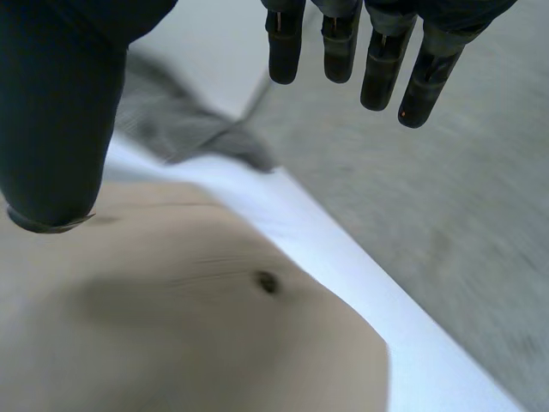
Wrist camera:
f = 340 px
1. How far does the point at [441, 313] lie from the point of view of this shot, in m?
Estimated at 0.564 meters.
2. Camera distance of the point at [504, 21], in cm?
57.0 centimeters from the camera.
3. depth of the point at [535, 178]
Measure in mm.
The depth is 509 millimeters.
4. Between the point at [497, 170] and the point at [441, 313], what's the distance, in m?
Best guess: 0.253 meters.
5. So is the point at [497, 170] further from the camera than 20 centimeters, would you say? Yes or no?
Yes
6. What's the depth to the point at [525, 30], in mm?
Somewhere near 548 millimeters.
